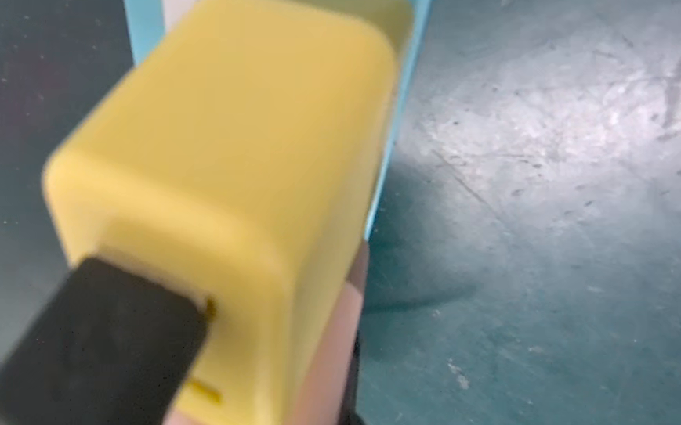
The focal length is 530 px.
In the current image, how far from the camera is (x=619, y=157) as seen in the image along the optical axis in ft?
0.427

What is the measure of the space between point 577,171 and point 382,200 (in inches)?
1.86

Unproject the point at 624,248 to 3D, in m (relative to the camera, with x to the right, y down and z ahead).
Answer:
(0.066, 0.007, 0.148)

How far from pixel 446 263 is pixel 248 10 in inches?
4.44

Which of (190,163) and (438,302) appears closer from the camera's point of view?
(190,163)

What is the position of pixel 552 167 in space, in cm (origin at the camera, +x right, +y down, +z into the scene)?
(4.7, -1.1, 13.6)

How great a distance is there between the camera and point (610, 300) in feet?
0.529

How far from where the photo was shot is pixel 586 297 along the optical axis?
0.163m

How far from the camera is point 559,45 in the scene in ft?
0.377

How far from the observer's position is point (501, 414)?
0.214 m

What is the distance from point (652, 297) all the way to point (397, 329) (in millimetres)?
74

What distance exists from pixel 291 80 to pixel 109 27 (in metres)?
0.099

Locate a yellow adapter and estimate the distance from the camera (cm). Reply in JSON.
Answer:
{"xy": [224, 142], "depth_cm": 5.9}

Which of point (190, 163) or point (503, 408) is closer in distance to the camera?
point (190, 163)

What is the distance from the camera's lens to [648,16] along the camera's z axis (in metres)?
0.108

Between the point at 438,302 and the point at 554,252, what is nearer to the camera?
the point at 554,252

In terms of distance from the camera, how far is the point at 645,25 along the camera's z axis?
109 millimetres

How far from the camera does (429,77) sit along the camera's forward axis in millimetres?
126
